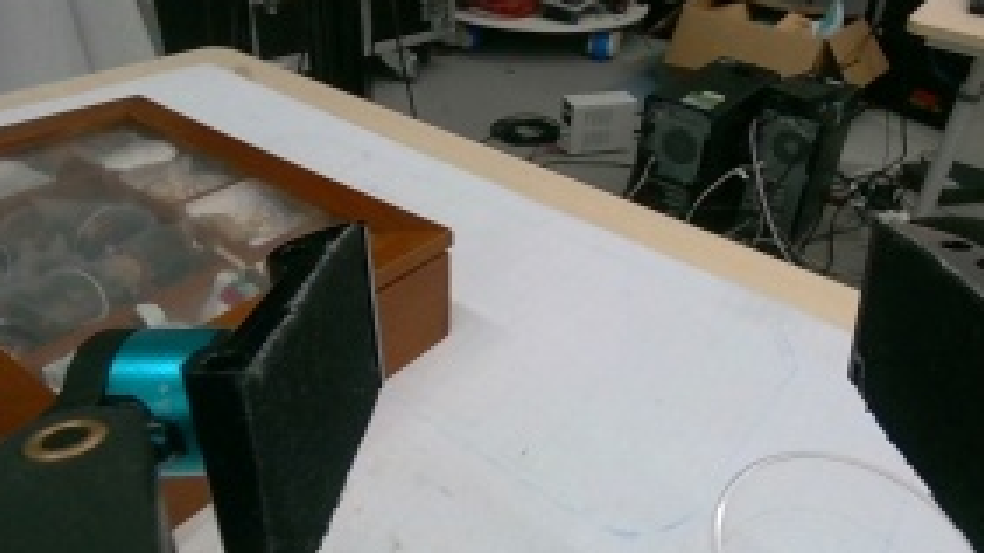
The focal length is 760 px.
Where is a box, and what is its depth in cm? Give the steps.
Pixel: (740, 26)
Edges: (676, 26), (875, 45)
Size in the image = √((875 - 676)² + (45 - 26)²) = 200 px
Actual size ≈ 64.1 cm
Distance from the camera = focal length × actual size / size in the image = 760 × 64.1 / 200 = 243.6 cm
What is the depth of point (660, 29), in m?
3.164
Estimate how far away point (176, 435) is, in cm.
8.2
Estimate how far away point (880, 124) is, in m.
2.510
